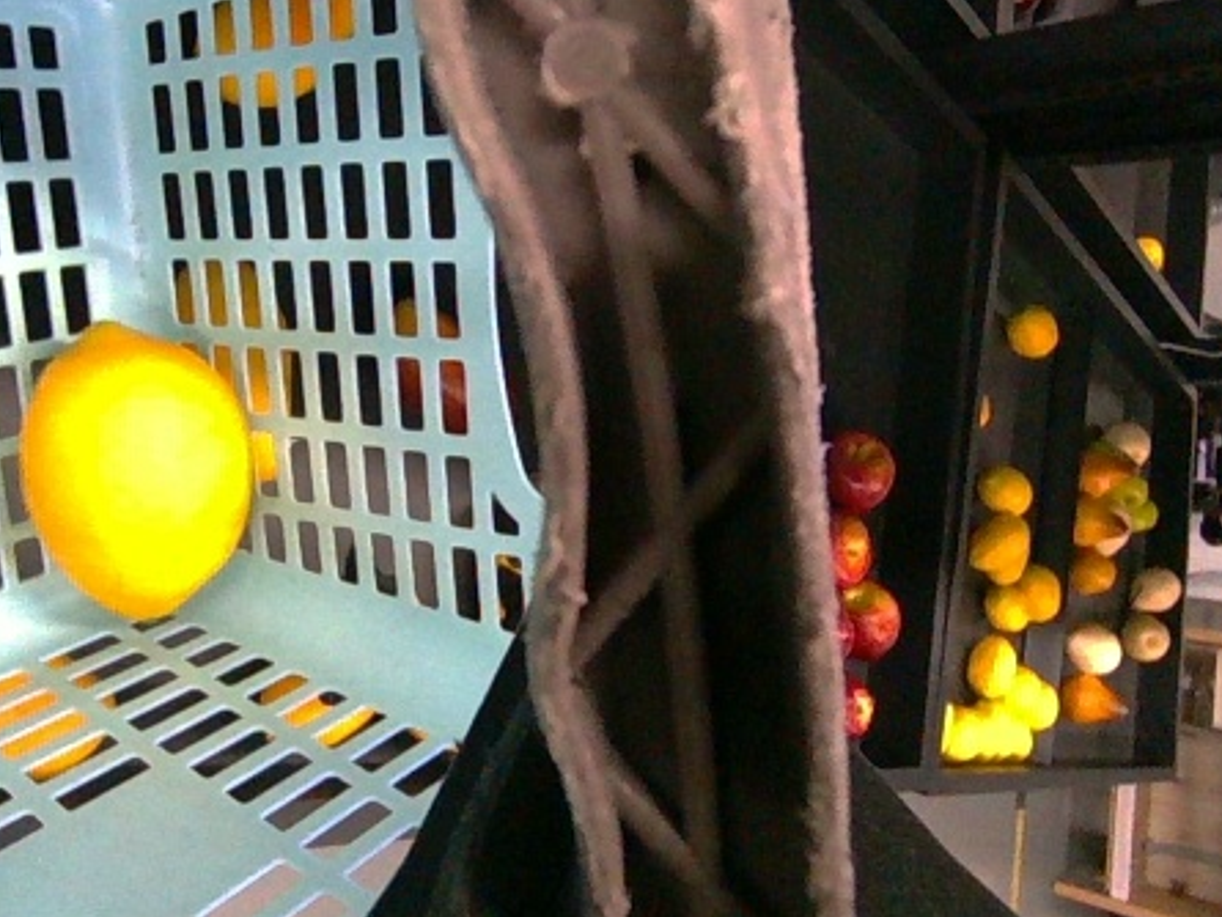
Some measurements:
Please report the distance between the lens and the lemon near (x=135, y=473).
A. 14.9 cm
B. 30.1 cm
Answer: B
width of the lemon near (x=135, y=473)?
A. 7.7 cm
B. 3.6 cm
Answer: A
